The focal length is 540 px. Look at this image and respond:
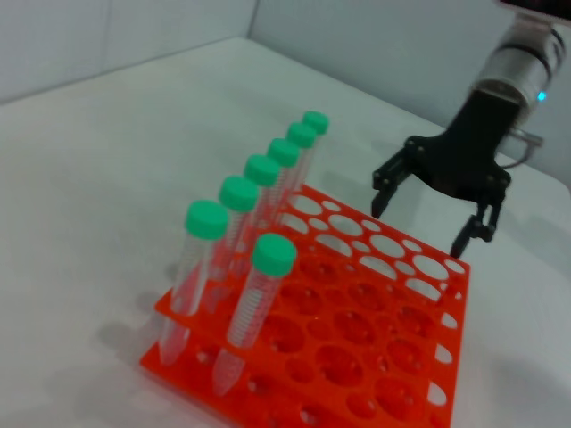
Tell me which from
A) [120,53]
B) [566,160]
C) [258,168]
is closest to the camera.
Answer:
[258,168]

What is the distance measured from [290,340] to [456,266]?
0.639 ft

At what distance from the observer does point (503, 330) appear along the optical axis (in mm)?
485

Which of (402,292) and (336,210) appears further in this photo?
(336,210)

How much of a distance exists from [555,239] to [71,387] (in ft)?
1.949

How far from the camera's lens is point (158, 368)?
322 millimetres

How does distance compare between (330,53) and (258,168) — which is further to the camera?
(330,53)

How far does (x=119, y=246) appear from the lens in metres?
0.405

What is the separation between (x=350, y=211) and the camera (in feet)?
1.472

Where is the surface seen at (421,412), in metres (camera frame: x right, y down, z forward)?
(0.077, 0.107, 0.299)

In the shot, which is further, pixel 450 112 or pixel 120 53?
pixel 450 112

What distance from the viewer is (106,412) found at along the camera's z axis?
29.7cm

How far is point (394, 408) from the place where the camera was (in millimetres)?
301

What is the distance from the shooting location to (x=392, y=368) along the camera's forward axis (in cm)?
31.8

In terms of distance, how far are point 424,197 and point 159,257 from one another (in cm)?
35.9

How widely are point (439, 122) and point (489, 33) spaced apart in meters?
0.151

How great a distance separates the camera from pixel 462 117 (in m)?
0.462

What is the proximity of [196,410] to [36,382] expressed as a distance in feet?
0.292

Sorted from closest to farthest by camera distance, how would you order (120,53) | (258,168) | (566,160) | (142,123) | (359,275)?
(258,168) < (359,275) < (142,123) < (120,53) < (566,160)

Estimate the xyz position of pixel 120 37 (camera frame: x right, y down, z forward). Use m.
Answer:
(-0.180, -0.203, 0.622)

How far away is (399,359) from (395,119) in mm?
572

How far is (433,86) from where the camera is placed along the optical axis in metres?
0.870

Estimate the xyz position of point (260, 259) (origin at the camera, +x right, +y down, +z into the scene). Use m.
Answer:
(-0.009, 0.020, 0.260)
